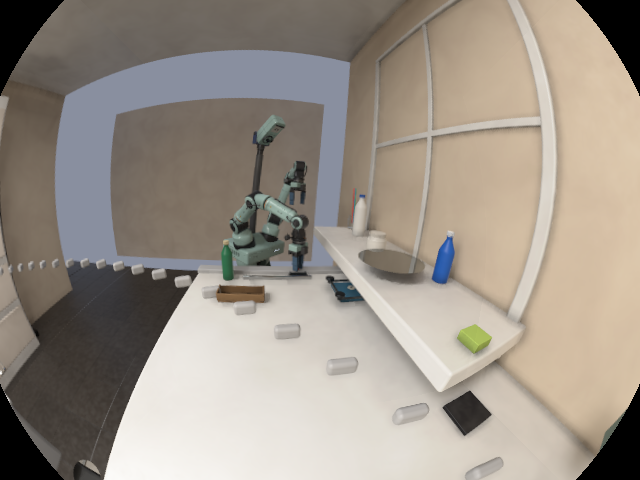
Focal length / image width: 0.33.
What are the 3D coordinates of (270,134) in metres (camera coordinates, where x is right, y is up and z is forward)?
(-0.326, 0.694, 1.248)

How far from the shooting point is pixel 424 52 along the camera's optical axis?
66.7cm

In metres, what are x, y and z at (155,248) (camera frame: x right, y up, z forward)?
(-2.918, -0.151, 2.960)

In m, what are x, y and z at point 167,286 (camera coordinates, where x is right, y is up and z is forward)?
(-2.008, -0.612, 2.236)

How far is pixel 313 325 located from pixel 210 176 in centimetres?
310.3

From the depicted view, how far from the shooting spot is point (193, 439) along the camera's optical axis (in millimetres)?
217

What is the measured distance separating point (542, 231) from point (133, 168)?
4517 millimetres

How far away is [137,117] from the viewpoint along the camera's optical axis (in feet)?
7.338

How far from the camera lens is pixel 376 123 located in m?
1.207

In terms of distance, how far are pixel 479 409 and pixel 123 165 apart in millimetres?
4700

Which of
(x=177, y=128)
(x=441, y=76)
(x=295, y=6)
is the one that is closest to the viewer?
(x=441, y=76)

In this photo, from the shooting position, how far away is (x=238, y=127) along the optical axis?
2.800 m

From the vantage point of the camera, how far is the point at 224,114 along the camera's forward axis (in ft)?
8.791

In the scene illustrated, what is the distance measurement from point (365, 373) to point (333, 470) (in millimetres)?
273

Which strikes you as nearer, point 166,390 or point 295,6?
point 166,390

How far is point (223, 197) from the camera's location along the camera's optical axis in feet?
10.022

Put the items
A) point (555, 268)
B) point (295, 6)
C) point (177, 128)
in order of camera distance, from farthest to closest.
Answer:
point (177, 128), point (295, 6), point (555, 268)

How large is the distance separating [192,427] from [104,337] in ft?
6.739

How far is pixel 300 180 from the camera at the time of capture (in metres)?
1.214

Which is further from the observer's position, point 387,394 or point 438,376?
point 387,394

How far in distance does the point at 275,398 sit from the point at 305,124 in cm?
344.3

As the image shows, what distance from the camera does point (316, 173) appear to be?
3.290 metres

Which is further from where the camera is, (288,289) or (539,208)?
(288,289)
